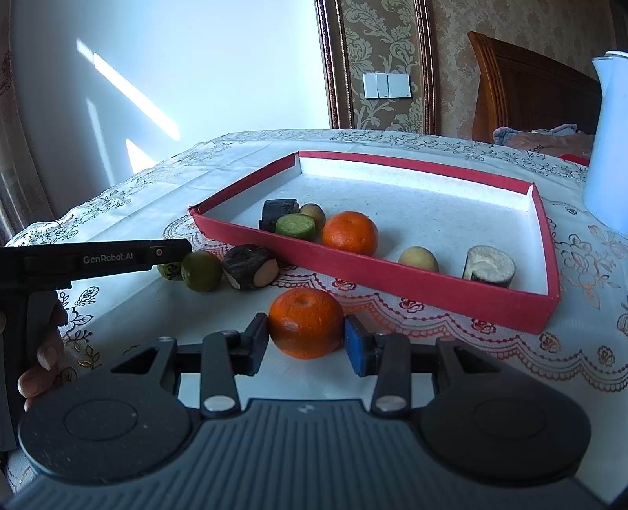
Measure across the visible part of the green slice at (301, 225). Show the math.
Actual span ≈ 3.3 cm
Edge pixels: (277, 221), (316, 229)
Span in pixels = √((316 - 277)² + (229 - 221)²) = 40 px
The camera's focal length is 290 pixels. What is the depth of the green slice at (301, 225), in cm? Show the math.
Depth = focal length · actual span / span in pixels = 290 · 3.3 / 40 = 23.9 cm
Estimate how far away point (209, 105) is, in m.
0.88
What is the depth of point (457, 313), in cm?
17.1
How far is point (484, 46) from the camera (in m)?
0.79
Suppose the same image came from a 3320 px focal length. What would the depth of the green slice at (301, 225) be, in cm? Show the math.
Depth = focal length · actual span / span in pixels = 3320 · 3.3 / 40 = 273.9 cm
